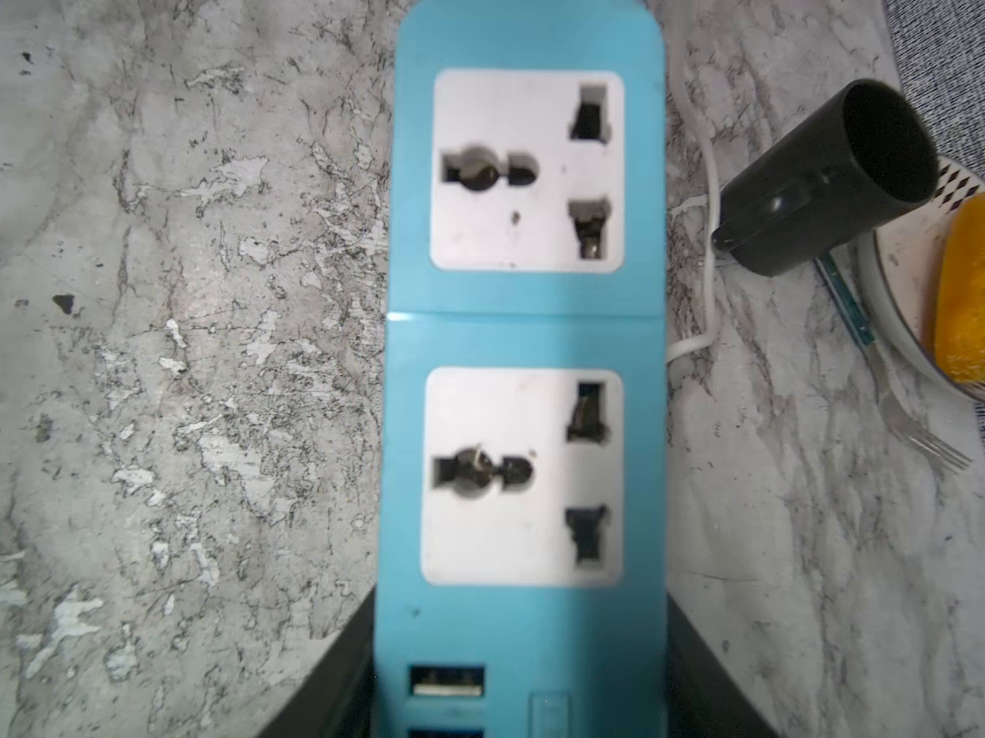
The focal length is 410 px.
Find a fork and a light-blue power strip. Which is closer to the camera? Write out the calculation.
Fork: pixel (901, 424), depth ≈ 34.3 cm
Light-blue power strip: pixel (519, 639), depth ≈ 6.6 cm
Compare the depths: 6.6 < 34.3
Answer: light-blue power strip
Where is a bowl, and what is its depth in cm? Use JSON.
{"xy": [901, 257], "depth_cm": 37.5}
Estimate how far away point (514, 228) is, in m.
0.071
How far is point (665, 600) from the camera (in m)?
0.068
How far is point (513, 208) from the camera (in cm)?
7.1
